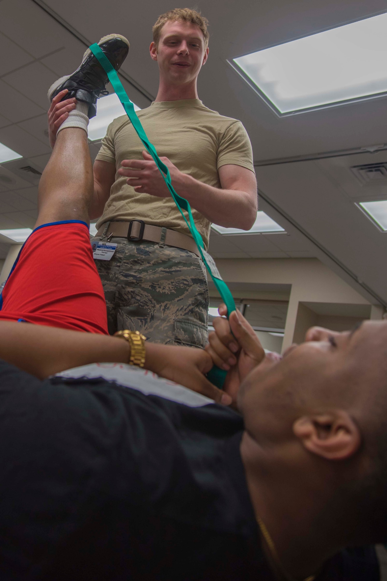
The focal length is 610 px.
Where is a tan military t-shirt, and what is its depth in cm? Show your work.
Pixel: (183, 148)
Edge pixels: (97, 223), (235, 119)
Span in pixels = √((235 − 97)² + (223 − 119)²) = 173 px
Actual span ≈ 51.8 cm
Depth = focal length × actual span / span in pixels = 610 × 51.8 / 173 = 182.6 cm
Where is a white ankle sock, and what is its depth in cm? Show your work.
Pixel: (77, 117)
Edge pixels: (57, 134), (88, 105)
Span in pixels = √((88 − 57)² + (134 − 105)²) = 42 px
Actual span ≈ 12.0 cm
Depth = focal length × actual span / span in pixels = 610 × 12.0 / 42 = 174.3 cm
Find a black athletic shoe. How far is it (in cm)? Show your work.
Pixel: (92, 73)
Edge pixels: (50, 101), (125, 38)
Span in pixels = √((125 − 50)² + (101 − 38)²) = 98 px
Actual span ≈ 29.1 cm
Depth = focal length × actual span / span in pixels = 610 × 29.1 / 98 = 181.1 cm
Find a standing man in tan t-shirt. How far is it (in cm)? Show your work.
Pixel: (147, 203)
Edge pixels: (152, 340), (192, 10)
Span in pixels = √((192 − 152)² + (340 − 10)²) = 332 px
Actual span ≈ 95.8 cm
Depth = focal length × actual span / span in pixels = 610 × 95.8 / 332 = 176.0 cm
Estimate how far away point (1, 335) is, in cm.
122.5
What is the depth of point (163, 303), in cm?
166.4
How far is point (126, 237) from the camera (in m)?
1.742
